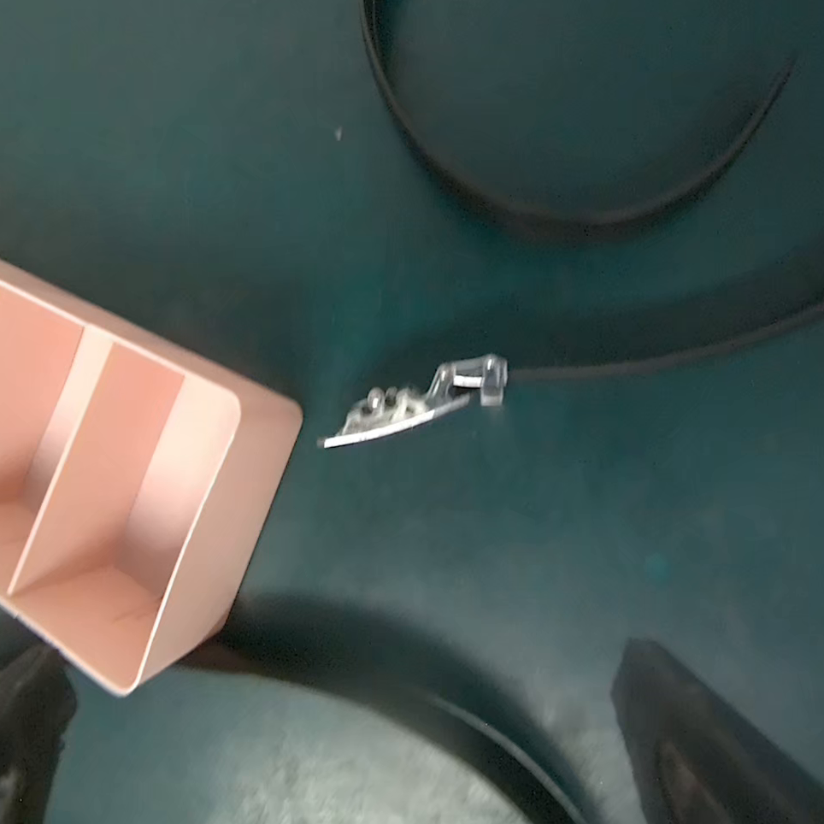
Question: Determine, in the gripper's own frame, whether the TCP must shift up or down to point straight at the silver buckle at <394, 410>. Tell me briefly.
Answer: It's down.

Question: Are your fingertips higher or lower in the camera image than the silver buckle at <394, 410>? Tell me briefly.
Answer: The fingertips are lower in the camera image.

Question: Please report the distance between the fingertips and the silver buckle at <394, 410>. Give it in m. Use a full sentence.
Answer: The gap between the jaw tips and the silver buckle at <394, 410> is about 0.150 metres.

